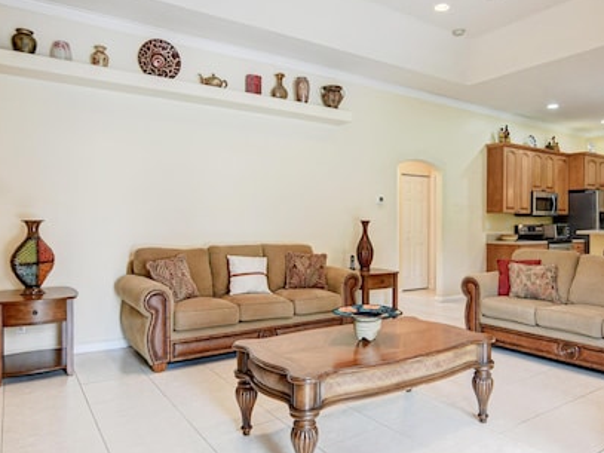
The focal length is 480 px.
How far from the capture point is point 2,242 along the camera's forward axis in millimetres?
4204

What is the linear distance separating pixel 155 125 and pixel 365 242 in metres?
2.59

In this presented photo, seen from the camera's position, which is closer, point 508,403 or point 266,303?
point 508,403

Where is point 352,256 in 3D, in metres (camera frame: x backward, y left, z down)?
(-5.95, -0.65, 0.37)

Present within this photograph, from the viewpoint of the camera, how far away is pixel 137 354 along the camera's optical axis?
4401 mm

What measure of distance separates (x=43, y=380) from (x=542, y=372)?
385cm

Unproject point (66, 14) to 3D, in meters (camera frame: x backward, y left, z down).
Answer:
(-4.34, 2.03, -1.85)

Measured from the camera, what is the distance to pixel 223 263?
474 cm

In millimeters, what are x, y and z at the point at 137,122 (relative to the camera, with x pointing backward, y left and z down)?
(-4685, 1543, -989)

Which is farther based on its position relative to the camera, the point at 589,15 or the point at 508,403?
the point at 589,15

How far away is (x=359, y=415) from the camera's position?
297cm

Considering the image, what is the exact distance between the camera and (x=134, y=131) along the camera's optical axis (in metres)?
4.68

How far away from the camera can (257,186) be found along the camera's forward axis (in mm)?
5330

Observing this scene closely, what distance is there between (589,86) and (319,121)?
3.74 meters

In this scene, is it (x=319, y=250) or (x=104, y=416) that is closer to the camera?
(x=104, y=416)

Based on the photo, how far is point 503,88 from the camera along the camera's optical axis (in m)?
6.21

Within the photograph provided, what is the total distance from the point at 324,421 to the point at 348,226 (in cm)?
335

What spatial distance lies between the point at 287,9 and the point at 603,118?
6290 mm

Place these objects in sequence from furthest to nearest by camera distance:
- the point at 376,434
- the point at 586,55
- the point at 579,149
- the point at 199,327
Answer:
1. the point at 579,149
2. the point at 586,55
3. the point at 199,327
4. the point at 376,434

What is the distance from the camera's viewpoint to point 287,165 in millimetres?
5509

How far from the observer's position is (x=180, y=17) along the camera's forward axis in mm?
4406

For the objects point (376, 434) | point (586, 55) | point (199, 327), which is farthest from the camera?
point (586, 55)

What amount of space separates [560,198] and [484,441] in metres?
6.84
